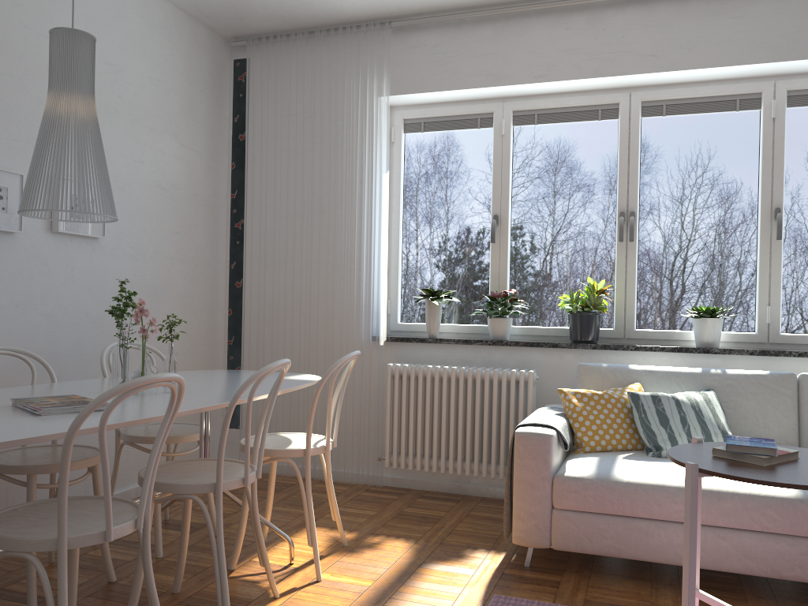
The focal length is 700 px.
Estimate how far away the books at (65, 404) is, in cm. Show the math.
Edge pixels: (20, 408), (106, 403)
Actual size ~ 26.6 cm
Size in pixels = sqrt((106 - 20)**2 + (408 - 403)**2) = 86 px
Distance from the camera = focal length * actual size / size in pixels = 700 * 26.6 / 86 = 216.5 cm
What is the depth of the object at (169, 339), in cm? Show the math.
Edge pixels: (180, 318), (165, 372)
Actual size ~ 21.0 cm
Size in pixels = sqrt((180 - 165)**2 + (372 - 318)**2) = 56 px
Distance from the camera = focal length * actual size / size in pixels = 700 * 21.0 / 56 = 262.5 cm
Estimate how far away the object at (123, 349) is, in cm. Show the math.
Edge pixels: (122, 313), (126, 380)
Actual size ~ 24.2 cm
Size in pixels = sqrt((126 - 122)**2 + (380 - 313)**2) = 67 px
Distance from the camera = focal length * actual size / size in pixels = 700 * 24.2 / 67 = 252.8 cm
